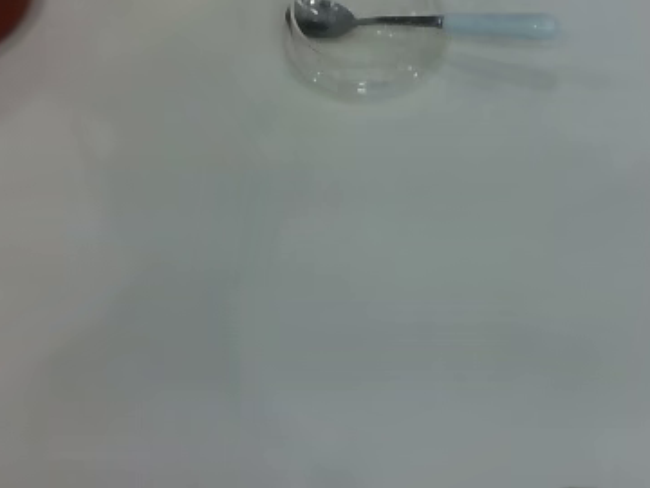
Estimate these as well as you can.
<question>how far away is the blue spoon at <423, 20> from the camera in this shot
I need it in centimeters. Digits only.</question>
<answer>58</answer>
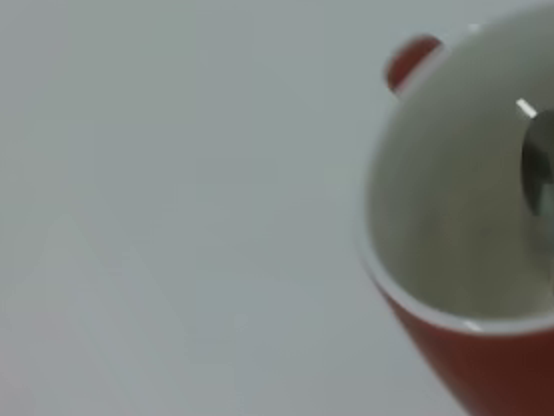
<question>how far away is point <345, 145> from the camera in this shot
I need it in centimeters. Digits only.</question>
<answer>38</answer>
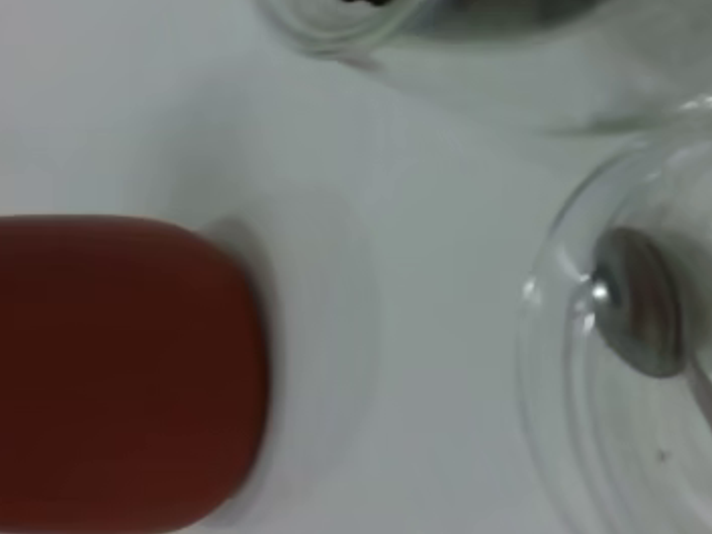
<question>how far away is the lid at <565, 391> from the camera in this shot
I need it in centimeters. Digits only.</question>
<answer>24</answer>
